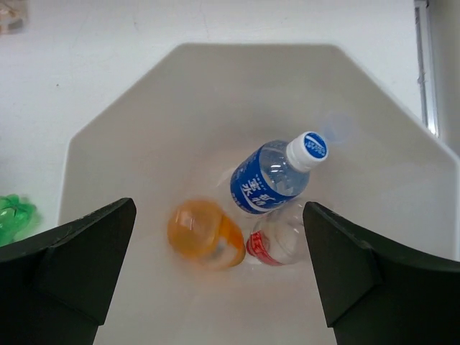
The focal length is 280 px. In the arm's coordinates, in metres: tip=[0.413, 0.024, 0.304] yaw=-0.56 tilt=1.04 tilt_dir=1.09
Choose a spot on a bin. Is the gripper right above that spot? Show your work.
Bin: at (214, 100)
Going straight down, the gripper lands at: (252, 214)
Offset right in the picture ≈ -0.013 m
Offset up in the picture ≈ 0.083 m
Picture right, in the arm's axes = (cos(yaw), sin(yaw)) = (cos(-0.56), sin(-0.56)) = (0.847, -0.531)
Picture up, in the arm's axes = (-sin(yaw), cos(yaw)) = (0.531, 0.847)
Move = offset right · picture right + offset up · picture up = -0.013 · (0.847, -0.531) + 0.083 · (0.531, 0.847) = (0.033, 0.077) m
Target = tip + move = (0.413, 0.024) + (0.033, 0.077) = (0.446, 0.101) m
Length of the move = √(0.033² + 0.077²) = 0.084 m
Lined up (within 0.02 m)? 0.084 ≥ 0.02, so no
